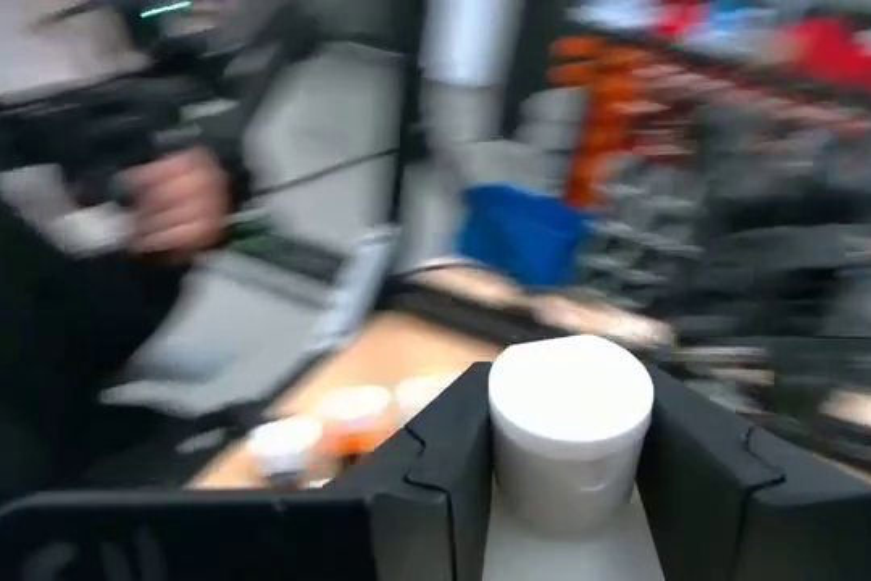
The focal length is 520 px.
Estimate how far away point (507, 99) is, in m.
3.85
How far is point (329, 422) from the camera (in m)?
0.36
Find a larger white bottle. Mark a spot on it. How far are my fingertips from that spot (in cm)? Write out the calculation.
Where the fingertips would meet: at (555, 383), depth ≈ 10.9 cm
Larger white bottle: at (571, 423), depth ≈ 8.1 cm
Forward = object depth − fingertip depth = 8.1 − 10.9 = -2.8 cm
Right of the fingertips ≈ 0.0 cm
Down from the fingertips ≈ 0.2 cm
Straight-line distance = √(forward² + right² + down²) = √((-2.8)² + 0.0² + 0.2²) = 2.8 cm
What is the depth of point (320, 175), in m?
3.16
